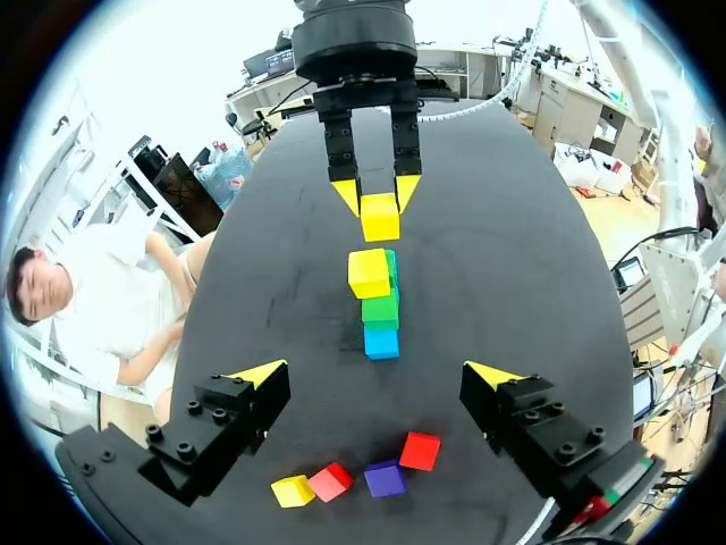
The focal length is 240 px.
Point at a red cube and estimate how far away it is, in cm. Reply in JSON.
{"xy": [422, 447], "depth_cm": 16.5}
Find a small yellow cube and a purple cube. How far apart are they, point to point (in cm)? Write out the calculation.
Small yellow cube: pixel (379, 209), depth ≈ 19.2 cm
Purple cube: pixel (383, 476), depth ≈ 15.6 cm
Difference across the image ≈ 23.0 cm
Depth difference = 19.2 - 15.6 = 3.6 cm
Distance = √(difference across the image² + depth difference²) = √(23.0² + 3.6²) = 23.3 cm
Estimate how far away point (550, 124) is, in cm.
117.6
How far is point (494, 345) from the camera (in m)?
0.224
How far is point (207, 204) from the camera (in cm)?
156.9
